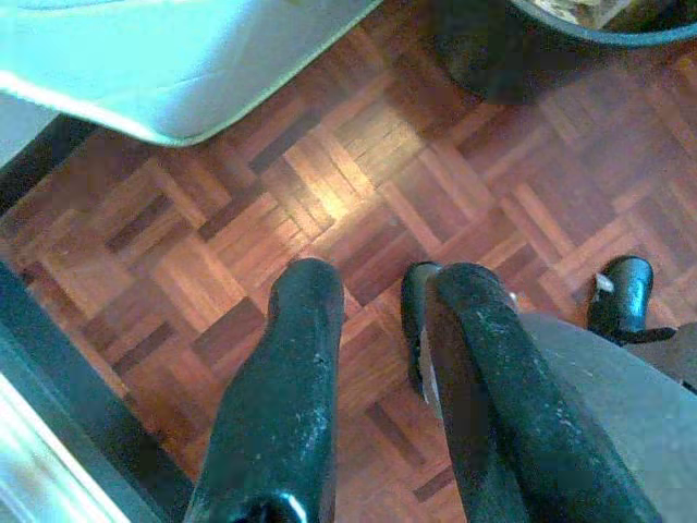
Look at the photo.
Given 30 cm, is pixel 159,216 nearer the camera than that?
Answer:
nope
